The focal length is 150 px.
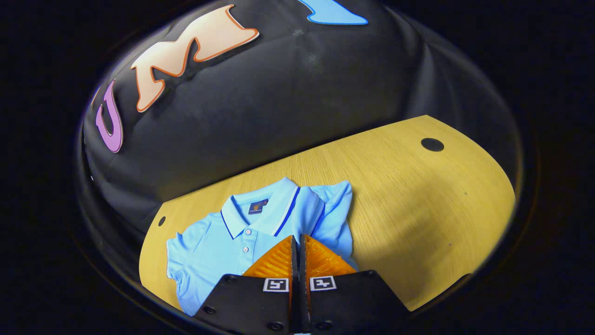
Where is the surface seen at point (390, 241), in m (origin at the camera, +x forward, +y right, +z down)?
(0.138, 0.114, 0.099)

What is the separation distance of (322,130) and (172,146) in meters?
0.40

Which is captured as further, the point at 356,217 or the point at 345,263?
the point at 356,217

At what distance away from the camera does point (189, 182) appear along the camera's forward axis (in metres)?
0.38

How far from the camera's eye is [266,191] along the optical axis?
288 mm

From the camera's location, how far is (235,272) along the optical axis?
158 millimetres

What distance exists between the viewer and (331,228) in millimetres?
168

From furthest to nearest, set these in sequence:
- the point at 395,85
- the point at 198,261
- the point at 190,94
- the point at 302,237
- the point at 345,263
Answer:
the point at 395,85
the point at 190,94
the point at 198,261
the point at 302,237
the point at 345,263

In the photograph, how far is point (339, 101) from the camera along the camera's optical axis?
29.2 centimetres

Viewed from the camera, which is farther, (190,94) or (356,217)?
(190,94)

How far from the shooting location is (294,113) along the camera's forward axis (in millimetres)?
301

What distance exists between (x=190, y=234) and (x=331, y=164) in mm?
373

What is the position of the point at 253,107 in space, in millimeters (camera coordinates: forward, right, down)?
(278, -93, -152)

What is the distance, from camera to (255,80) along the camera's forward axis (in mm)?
239

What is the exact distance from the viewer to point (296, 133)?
334mm

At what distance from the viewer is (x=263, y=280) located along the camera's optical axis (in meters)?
0.06

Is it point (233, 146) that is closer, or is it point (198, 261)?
point (198, 261)

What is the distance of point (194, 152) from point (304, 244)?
0.36 m

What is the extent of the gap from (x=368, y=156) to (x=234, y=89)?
0.32 m

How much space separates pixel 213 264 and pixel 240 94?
0.37 metres

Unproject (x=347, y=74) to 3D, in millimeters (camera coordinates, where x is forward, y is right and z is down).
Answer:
(248, 110, -243)

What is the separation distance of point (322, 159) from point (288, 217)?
0.540ft

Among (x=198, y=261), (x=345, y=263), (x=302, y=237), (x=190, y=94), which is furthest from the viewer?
(x=190, y=94)
